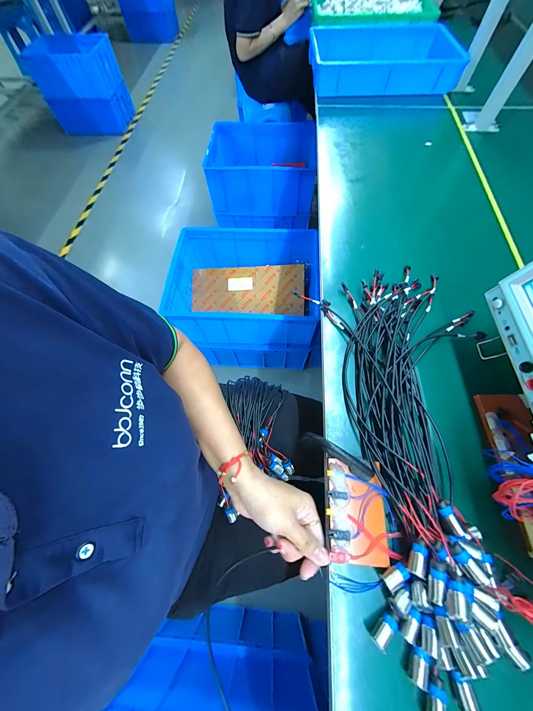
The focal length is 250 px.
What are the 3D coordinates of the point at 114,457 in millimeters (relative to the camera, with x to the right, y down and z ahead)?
(-121, 81, 199)

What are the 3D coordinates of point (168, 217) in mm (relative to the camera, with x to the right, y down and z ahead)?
(-724, -1020, 1844)

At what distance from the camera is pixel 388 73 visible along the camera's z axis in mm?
735

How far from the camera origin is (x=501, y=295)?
0.339m

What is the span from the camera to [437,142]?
0.791 m

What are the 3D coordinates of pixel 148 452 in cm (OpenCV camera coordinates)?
(-10.5, 8.6, 22.1)

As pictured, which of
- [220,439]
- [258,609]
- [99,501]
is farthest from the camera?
[258,609]

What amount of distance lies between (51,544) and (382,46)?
150.0 cm

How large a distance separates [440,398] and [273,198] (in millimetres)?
1195

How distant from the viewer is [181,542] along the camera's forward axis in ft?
0.856

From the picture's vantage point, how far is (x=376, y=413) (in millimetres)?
371

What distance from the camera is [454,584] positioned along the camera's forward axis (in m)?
0.254

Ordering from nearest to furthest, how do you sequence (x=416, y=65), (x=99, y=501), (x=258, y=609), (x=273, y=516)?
(x=99, y=501) → (x=273, y=516) → (x=416, y=65) → (x=258, y=609)

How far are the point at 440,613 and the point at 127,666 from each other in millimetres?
298

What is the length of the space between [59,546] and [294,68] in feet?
6.432

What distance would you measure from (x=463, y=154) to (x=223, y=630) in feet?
5.347

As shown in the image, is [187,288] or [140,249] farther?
[140,249]

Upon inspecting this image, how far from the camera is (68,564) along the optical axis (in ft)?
0.560

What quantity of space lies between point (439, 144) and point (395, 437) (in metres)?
0.978

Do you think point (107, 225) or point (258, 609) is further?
point (107, 225)

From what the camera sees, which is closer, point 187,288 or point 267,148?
point 187,288

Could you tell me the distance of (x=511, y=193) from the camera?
78.8 centimetres

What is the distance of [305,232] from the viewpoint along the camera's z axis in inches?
37.81
